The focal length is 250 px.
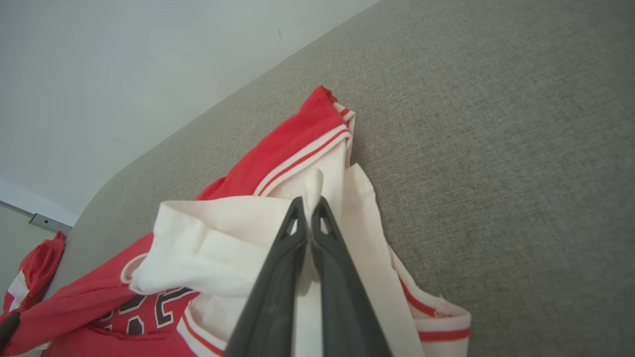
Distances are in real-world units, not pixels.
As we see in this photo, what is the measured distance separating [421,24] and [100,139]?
840 mm

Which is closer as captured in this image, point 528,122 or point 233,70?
point 528,122

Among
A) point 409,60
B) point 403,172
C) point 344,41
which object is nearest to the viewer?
point 403,172

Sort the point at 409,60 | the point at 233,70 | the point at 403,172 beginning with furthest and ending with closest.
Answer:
1. the point at 233,70
2. the point at 409,60
3. the point at 403,172

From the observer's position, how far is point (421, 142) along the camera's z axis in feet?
0.465

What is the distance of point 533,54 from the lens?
134 millimetres

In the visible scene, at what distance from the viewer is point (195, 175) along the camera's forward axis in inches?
9.93

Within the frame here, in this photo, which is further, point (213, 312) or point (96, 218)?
point (96, 218)

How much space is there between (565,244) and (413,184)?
65 millimetres

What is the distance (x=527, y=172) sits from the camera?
4.31 inches

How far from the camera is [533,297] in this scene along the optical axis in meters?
0.092

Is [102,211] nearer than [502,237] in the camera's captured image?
No

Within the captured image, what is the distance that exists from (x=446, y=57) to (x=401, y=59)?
34mm

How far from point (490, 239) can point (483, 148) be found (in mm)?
46

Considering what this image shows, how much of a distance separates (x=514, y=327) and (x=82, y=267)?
1.378 ft

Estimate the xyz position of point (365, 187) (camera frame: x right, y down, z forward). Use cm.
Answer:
(2.9, 0.6, 14.1)

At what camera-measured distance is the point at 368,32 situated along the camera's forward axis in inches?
9.16

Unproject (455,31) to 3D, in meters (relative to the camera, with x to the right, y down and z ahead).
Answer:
(0.100, -0.105, 0.172)

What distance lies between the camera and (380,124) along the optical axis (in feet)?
0.533

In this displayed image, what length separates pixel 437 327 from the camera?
9.7 centimetres

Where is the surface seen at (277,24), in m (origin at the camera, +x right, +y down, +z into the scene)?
(-0.075, -0.297, 0.468)

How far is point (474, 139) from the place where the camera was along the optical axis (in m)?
0.128

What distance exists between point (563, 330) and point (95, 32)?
28.78 inches
